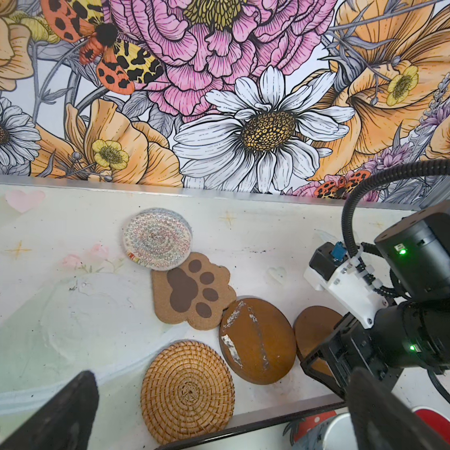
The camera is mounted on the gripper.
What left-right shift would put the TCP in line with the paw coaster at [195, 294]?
3.8 cm to the left, more or less.

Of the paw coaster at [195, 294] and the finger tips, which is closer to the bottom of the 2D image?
The finger tips are nearer the bottom of the 2D image than the paw coaster at [195, 294].

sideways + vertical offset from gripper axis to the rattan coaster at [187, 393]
It's 4.0 cm to the left and 20.8 cm down in the gripper's frame.

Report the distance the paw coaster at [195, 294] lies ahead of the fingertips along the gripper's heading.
25.5 cm.

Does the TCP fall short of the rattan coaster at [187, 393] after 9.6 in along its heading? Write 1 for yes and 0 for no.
0

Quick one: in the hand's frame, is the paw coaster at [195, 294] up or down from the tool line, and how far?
The gripper's vertical error to the paw coaster at [195, 294], expressed in its own frame, is 16.4 cm down.

